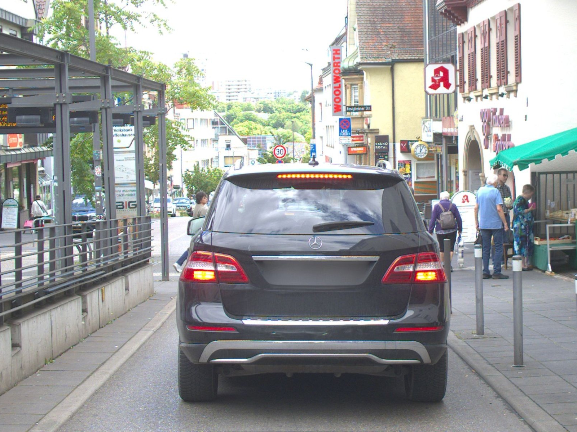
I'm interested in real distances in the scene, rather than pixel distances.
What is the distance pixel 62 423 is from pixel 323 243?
6.89 ft

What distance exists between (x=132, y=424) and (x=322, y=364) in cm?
134

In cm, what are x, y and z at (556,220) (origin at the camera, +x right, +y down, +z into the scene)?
(506, 8, 2331)

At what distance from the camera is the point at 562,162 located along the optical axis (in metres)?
20.4

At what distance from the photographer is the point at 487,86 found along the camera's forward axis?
96.1 ft

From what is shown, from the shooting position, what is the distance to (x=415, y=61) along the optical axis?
58.5 metres

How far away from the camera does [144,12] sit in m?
27.2

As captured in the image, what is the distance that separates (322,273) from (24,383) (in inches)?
112

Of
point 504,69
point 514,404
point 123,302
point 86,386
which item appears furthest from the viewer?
point 504,69

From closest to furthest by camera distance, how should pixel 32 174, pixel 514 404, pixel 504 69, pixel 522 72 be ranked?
pixel 514 404
pixel 522 72
pixel 504 69
pixel 32 174

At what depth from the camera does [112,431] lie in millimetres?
7919

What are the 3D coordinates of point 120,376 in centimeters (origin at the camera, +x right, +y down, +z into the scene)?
(-139, 132, 1022)

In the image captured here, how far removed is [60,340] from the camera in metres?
10.9

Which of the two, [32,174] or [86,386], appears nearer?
[86,386]

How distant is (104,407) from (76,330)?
9.06 feet

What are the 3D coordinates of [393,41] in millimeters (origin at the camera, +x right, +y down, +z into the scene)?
(5040, -8308, 59242)

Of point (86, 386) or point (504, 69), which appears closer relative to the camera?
point (86, 386)

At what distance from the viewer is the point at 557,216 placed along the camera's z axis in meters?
23.2

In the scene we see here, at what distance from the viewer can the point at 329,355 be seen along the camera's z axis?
7941 mm

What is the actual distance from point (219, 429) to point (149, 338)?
496cm

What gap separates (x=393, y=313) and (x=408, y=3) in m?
53.8

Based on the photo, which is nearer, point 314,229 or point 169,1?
point 314,229

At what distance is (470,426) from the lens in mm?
8227
